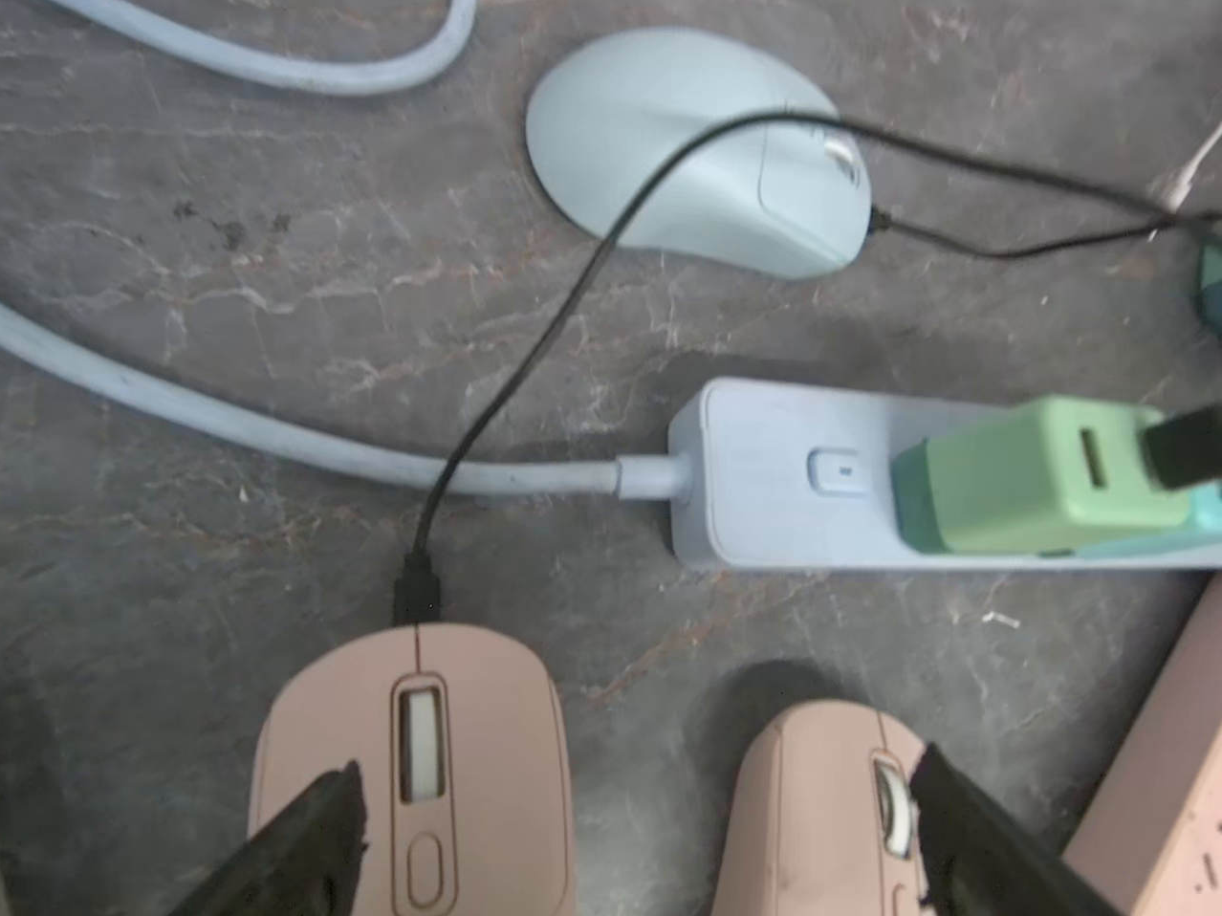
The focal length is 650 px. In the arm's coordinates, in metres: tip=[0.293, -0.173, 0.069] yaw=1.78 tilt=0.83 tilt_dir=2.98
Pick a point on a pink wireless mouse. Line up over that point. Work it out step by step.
Pink wireless mouse: at (467, 728)
Going straight down, the gripper lands at: (564, 752)
Gap right in the picture: about -0.019 m
Gap up in the picture: about 0.005 m
Picture right, in the arm's axes = (cos(yaw), sin(yaw)) = (cos(1.78), sin(1.78)) = (-0.208, 0.978)
Picture up, in the arm's axes = (-sin(yaw), cos(yaw)) = (-0.978, -0.208)
Move = gap right * picture right + gap up * picture up = -0.019 * (-0.208, 0.978) + 0.005 * (-0.978, -0.208) = (-0.001, -0.020) m
Target = tip + move = (0.293, -0.173) + (-0.001, -0.020) = (0.292, -0.193) m
Distance to move = sqrt((-0.001)^2 + (-0.020)^2) = 0.02002 m
Lined up before moving (within 0.02 m)? 0.02002 >= 0.02, so no
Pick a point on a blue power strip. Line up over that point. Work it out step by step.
Blue power strip: at (777, 490)
Going straight down, the gripper lands at: (564, 752)
Gap right in the picture: about 0.051 m
Gap up in the picture: about 0.054 m
Picture right, in the arm's axes = (cos(yaw), sin(yaw)) = (cos(1.78), sin(1.78)) = (-0.208, 0.978)
Picture up, in the arm's axes = (-sin(yaw), cos(yaw)) = (-0.978, -0.208)
Move = gap right * picture right + gap up * picture up = 0.051 * (-0.208, 0.978) + 0.054 * (-0.978, -0.208) = (-0.063, 0.039) m
Target = tip + move = (0.293, -0.173) + (-0.063, 0.039) = (0.230, -0.134) m
Distance to move = sqrt((-0.063)^2 + 0.039^2) = 0.074 m
Lined up before moving (within 0.02 m)? 0.074 >= 0.02, so no
